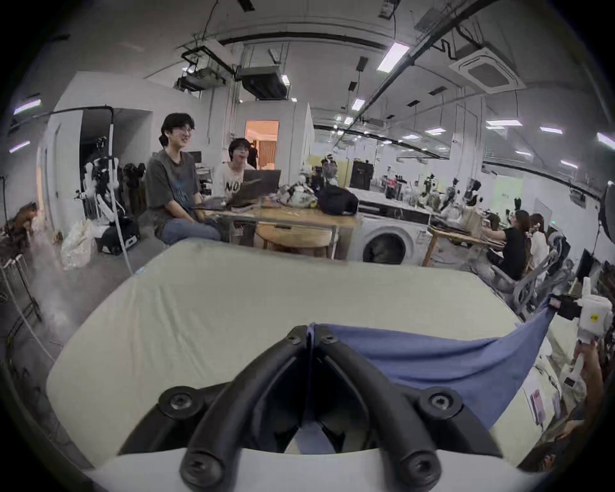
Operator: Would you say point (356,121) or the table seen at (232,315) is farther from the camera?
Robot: point (356,121)
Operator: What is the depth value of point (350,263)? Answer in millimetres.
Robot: 953 mm
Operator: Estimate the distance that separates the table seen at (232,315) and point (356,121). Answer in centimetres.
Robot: 852.0 cm
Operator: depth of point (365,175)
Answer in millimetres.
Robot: 7070 mm
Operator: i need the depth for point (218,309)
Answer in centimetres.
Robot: 52.3 cm
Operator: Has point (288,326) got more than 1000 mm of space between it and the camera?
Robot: nope
